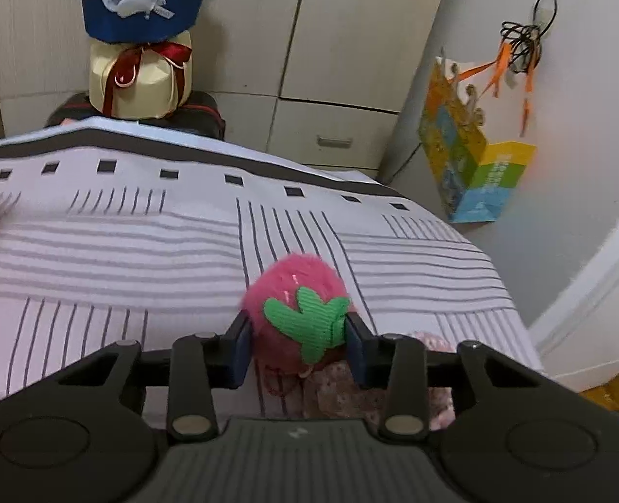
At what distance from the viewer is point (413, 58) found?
814 mm

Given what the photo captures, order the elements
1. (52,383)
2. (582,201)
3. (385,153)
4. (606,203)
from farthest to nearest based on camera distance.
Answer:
(385,153) → (582,201) → (606,203) → (52,383)

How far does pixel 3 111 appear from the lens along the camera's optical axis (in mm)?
590

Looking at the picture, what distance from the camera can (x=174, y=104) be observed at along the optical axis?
0.568m

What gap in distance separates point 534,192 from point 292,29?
60.0 cm

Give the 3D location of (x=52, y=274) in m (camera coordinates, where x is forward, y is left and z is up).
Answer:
(0.174, 0.151, -0.015)

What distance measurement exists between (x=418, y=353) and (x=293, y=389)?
3.56 inches

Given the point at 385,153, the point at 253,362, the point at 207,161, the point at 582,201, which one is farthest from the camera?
the point at 385,153

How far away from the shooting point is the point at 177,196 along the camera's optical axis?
0.253 meters

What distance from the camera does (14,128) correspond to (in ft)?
2.072

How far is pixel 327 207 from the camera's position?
30.5cm

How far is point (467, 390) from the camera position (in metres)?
0.077

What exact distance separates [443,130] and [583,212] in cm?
29.6

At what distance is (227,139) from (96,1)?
1.723 feet

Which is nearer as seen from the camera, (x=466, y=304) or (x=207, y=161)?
(x=466, y=304)

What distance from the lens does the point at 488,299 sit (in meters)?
0.267

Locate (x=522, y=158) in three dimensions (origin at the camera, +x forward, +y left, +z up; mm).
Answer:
(501, -346, 146)

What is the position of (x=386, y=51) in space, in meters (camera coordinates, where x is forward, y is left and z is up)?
(0.788, -0.197, 0.492)

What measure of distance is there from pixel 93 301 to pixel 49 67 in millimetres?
745

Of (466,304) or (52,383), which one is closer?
(52,383)

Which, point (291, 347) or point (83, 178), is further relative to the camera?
point (83, 178)

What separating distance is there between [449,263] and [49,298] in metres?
0.290

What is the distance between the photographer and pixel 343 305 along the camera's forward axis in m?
0.155
